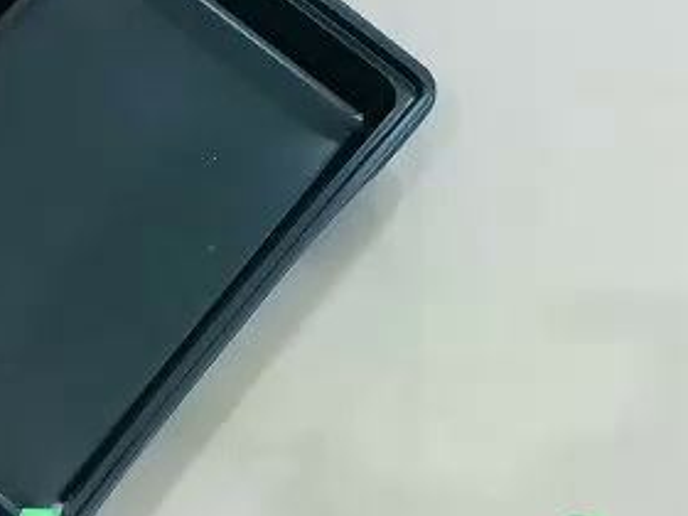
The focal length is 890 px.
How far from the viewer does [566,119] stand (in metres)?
0.302

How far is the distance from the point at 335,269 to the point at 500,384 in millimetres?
65

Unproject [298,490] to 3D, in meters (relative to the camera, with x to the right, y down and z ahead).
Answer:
(-0.013, 0.070, 0.259)

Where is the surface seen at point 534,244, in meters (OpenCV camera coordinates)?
(0.064, -0.005, 0.291)

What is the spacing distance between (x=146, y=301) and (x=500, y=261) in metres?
0.115

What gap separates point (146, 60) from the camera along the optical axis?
27.2 cm

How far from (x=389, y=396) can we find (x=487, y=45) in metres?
0.127

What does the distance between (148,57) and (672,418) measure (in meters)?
0.215

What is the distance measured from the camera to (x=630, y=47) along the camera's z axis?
0.314m

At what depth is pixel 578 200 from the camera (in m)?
0.297

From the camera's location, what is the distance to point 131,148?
0.266m

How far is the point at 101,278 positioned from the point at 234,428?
60 mm

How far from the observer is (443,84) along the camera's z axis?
0.294 metres

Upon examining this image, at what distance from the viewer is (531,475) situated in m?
0.276

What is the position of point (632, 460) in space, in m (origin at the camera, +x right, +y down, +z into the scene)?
(0.099, 0.068, 0.284)

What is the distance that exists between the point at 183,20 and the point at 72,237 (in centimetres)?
8.0

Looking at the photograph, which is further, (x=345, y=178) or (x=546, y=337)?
(x=546, y=337)

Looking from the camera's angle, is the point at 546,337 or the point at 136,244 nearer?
the point at 136,244

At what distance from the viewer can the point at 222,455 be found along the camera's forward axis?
0.257 meters

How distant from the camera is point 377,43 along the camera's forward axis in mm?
259
